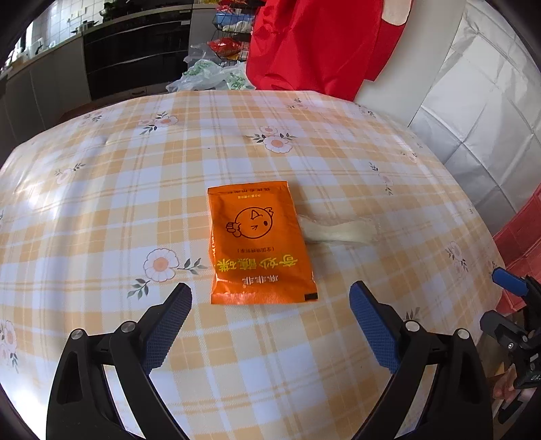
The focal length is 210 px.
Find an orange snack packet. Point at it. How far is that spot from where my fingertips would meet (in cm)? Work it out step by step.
Where the fingertips would meet: pixel (268, 279), depth ≈ 13.1 cm
Orange snack packet: pixel (258, 254), depth ≈ 15.4 cm
Ahead = object depth - fingertip depth = 15.4 - 13.1 = 2.3 cm
Right of the fingertips ≈ -0.8 cm
Down from the fingertips ≈ -1.3 cm
Straight-line distance = sqrt(ahead^2 + right^2 + down^2) = sqrt(2.3^2 + (-0.8)^2 + (-1.3)^2) = 2.8 cm
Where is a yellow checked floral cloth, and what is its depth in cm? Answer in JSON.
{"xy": [104, 203], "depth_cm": 16.6}
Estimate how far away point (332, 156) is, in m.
0.278
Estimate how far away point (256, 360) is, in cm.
12.5
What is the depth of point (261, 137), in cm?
26.9
